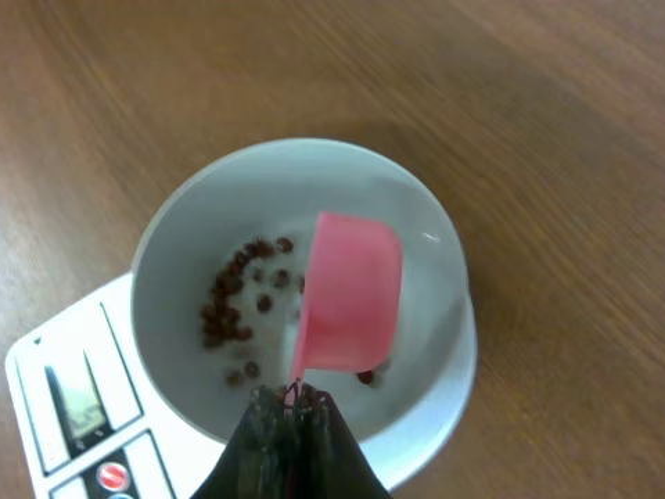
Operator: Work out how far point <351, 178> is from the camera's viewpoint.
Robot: 19 cm.
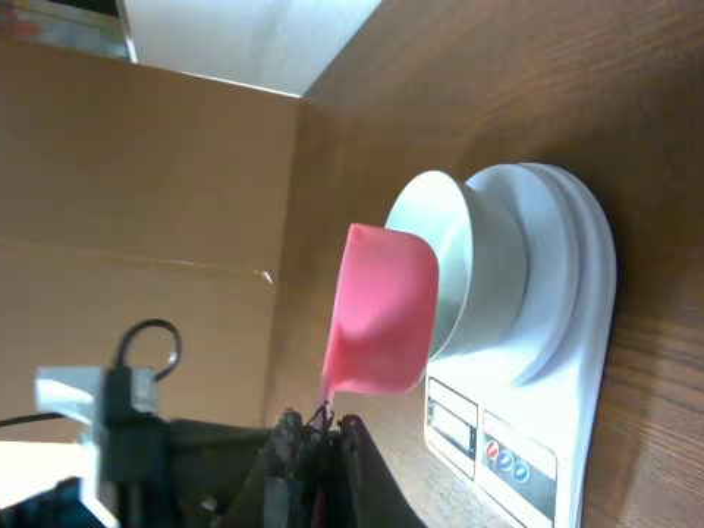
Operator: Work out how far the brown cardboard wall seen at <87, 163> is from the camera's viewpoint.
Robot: 95 cm.
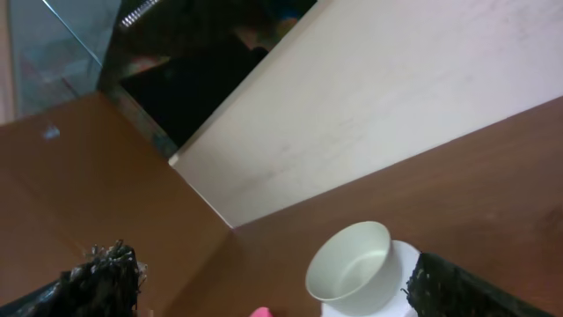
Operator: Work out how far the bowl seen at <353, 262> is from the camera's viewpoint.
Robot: 39 cm.
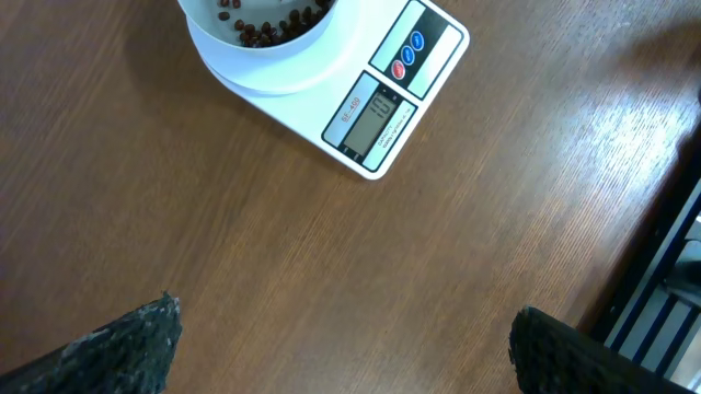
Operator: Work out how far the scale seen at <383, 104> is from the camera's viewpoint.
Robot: 30 cm.
